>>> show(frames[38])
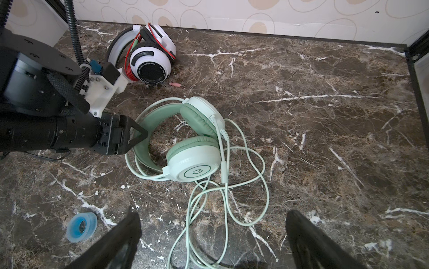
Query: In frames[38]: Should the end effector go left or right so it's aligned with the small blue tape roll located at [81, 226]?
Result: left
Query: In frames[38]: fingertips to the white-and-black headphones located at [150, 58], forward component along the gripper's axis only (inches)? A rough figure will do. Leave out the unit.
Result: 13
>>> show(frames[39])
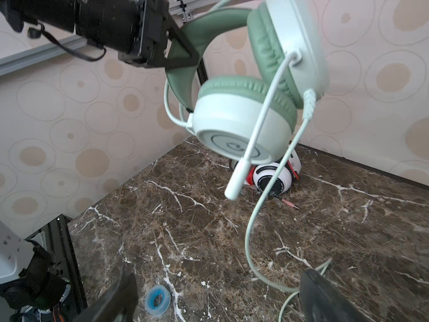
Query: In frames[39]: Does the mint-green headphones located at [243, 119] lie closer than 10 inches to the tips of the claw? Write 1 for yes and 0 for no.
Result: 1
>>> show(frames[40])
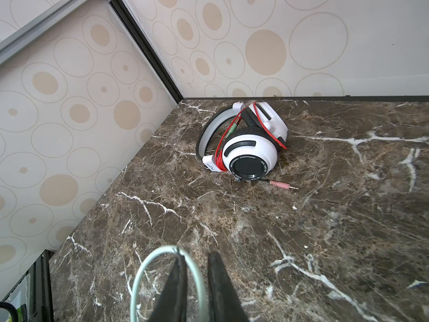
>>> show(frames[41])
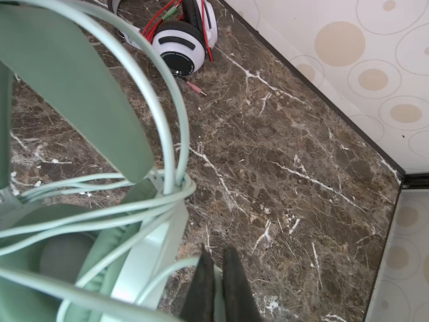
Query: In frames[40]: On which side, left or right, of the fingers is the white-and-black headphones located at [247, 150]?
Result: right
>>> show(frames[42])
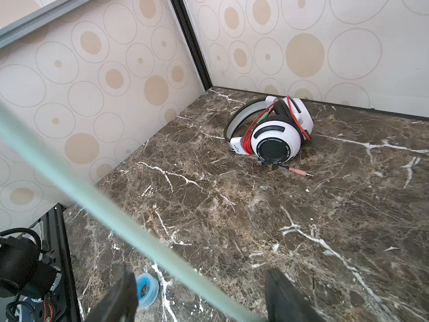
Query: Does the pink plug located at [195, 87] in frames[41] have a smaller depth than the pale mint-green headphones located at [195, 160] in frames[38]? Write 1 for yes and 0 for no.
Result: 0
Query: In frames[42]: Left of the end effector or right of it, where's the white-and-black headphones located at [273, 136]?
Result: right
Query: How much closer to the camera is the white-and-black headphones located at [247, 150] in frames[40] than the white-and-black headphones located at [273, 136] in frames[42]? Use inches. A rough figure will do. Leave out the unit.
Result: 4
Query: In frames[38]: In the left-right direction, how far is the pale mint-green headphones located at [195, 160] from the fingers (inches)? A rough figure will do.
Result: left 1
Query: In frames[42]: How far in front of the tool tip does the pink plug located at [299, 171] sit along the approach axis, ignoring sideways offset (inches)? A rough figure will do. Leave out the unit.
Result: 12
